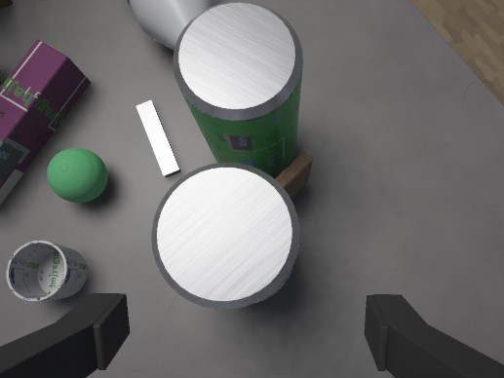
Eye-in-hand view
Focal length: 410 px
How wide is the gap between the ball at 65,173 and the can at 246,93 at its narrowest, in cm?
7.8 cm
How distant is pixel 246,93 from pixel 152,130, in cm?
14.6 cm
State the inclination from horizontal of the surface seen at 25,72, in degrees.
0 degrees
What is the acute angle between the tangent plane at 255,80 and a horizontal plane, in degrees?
0 degrees
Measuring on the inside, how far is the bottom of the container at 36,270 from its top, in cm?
3.0 cm
